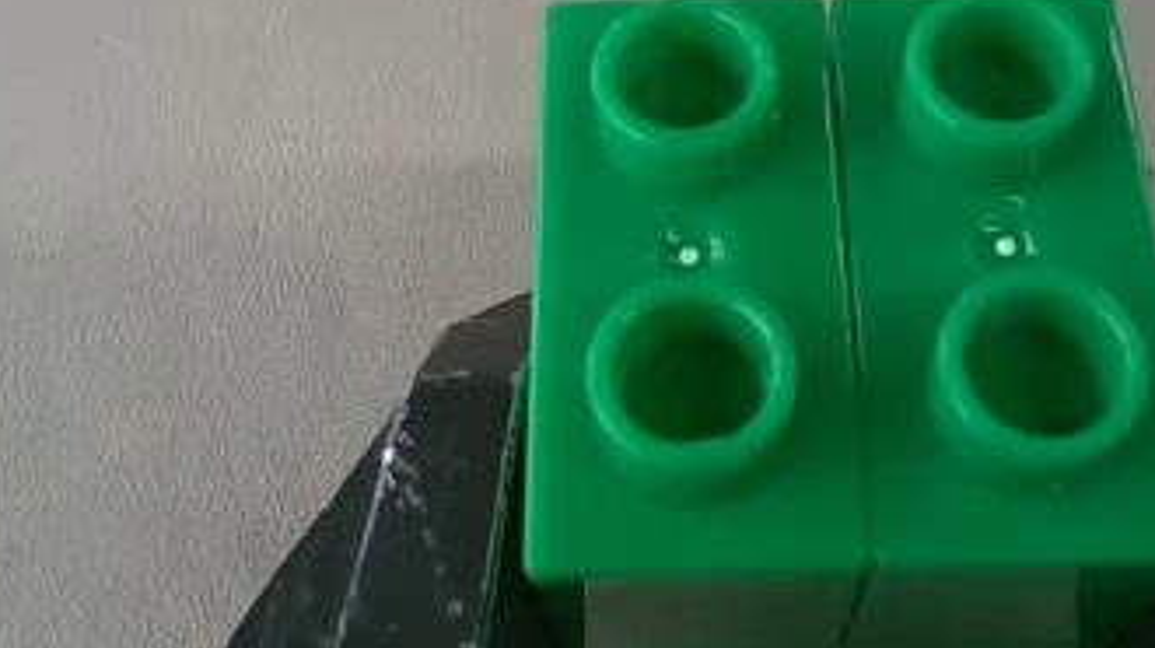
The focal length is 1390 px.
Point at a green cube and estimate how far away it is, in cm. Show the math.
Position in the image: (733, 334)
Opposite edges: (533, 333), (848, 323)
Size in the image = √((848 - 533)² + (333 - 323)²) = 315 px
Actual size ≈ 1.7 cm
Depth = focal length × actual size / size in the image = 1390 × 1.7 / 315 = 7.5 cm
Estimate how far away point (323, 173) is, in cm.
10.1
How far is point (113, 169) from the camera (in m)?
0.104
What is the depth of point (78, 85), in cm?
10.7
